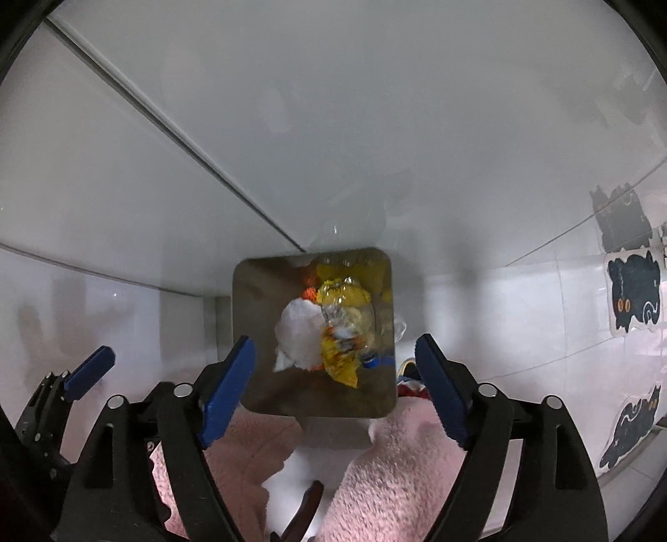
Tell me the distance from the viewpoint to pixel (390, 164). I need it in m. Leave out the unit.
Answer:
0.137
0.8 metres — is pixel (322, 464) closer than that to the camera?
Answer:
Yes.
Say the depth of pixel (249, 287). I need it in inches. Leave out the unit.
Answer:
12.6
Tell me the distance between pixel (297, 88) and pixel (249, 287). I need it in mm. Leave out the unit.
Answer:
272
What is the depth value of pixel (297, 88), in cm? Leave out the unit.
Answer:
8.1
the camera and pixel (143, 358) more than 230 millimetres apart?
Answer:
Yes.
